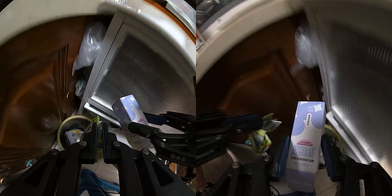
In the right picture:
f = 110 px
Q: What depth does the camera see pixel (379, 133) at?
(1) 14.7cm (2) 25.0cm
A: (1)
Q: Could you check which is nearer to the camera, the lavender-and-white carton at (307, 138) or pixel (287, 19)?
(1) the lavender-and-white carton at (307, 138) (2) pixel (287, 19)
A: (1)
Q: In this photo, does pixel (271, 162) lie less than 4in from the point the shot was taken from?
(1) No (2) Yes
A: (2)
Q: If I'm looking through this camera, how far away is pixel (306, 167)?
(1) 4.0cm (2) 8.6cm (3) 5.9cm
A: (2)
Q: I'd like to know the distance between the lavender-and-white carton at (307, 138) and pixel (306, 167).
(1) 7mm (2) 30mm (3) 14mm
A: (2)
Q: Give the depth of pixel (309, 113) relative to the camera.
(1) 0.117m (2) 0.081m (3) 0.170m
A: (1)
